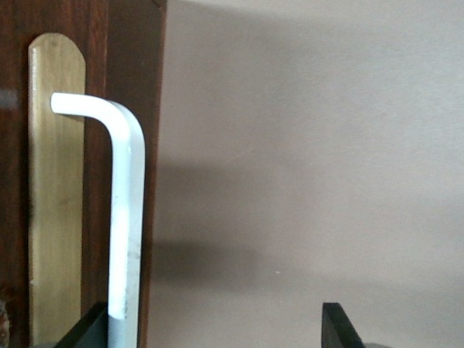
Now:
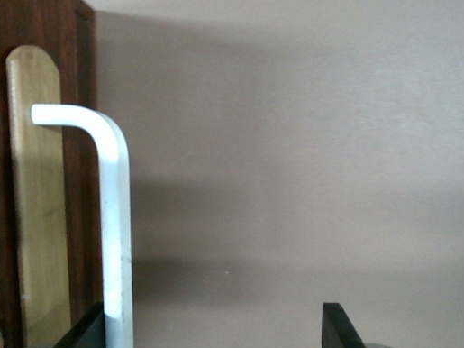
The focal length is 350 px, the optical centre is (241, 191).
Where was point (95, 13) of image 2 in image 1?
[167, 0]
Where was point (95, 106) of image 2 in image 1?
[159, 95]
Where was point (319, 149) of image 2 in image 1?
[384, 154]
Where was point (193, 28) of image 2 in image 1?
[263, 20]
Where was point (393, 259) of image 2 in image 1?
[452, 275]
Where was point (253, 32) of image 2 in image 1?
[326, 28]
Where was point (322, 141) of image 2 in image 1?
[388, 147]
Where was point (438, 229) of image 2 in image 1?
out of view
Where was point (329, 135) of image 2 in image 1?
[396, 141]
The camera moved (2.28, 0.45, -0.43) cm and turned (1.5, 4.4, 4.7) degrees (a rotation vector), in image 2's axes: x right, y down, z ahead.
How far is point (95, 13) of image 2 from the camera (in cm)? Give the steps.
Same point in image 1: (167, 0)
Lens distortion: small
Corrected for the turn = (167, 0) rotated by (-1.5, -4.4, -4.7) degrees = (124, 16)
Parallax in x = 124 - 95 = 29 px
Pixels from centre = 124 - 241 = -117 px
Depth = (focal length * move right - pixels from centre * move ahead) / parallax = (350 * 2.28 - (-117) * (-0.43)) / 29 = (798 - 50.31) / 29 = 747.69 / 29 = 25.8 cm
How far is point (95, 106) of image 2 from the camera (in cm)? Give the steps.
Same point in image 1: (159, 95)
Lens distortion: small
Corrected for the turn = (159, 95) rotated by (-1.5, -4.4, -4.7) degrees = (123, 111)
Parallax in x = 123 - 95 = 28 px
Pixels from centre = 123 - 241 = -118 px
Depth = (focal length * move right - pixels from centre * move ahead) / parallax = (350 * 2.28 - (-118) * (-0.43)) / 28 = (798 - 50.74) / 28 = 747.26 / 28 = 26.7 cm
